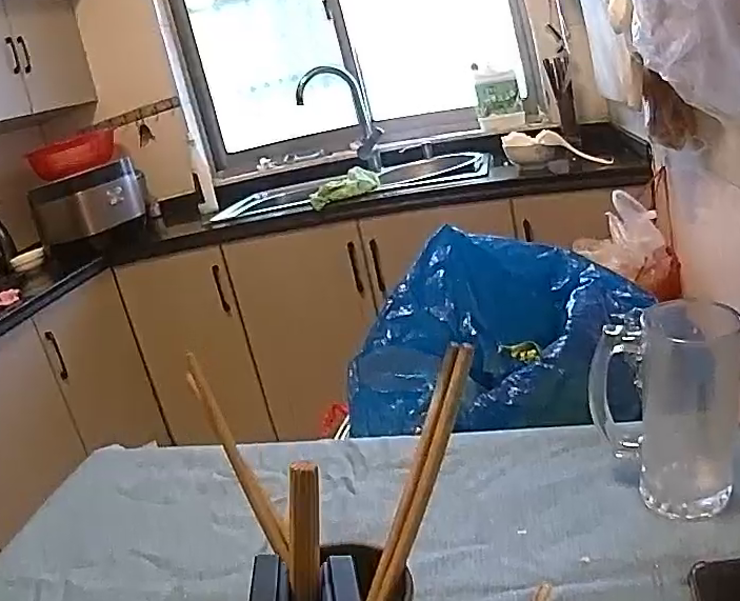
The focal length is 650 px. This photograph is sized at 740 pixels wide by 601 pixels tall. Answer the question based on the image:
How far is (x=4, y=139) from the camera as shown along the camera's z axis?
1.958 metres

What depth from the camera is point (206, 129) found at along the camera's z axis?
2.179m

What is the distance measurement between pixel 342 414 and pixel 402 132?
4.069 feet

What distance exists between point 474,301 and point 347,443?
1.037 ft

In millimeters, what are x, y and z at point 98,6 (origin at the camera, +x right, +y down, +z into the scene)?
(-909, -1078, 1983)

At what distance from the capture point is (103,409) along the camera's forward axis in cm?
159.9

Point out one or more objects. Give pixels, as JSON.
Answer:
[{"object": "glass mug", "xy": [683, 407]}]

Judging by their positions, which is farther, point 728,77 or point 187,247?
point 187,247

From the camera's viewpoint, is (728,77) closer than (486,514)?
No

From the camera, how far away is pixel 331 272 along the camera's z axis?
159.1cm

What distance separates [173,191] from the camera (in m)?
2.170

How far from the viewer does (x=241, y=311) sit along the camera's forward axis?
1679 mm

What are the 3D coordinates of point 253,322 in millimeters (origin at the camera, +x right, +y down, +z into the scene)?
(-306, 56, 1685)

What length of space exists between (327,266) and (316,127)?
762 mm

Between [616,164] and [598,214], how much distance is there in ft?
0.411

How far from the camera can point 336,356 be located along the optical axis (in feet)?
5.491

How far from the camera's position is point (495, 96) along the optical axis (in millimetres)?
1904

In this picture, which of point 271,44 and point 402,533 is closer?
point 402,533
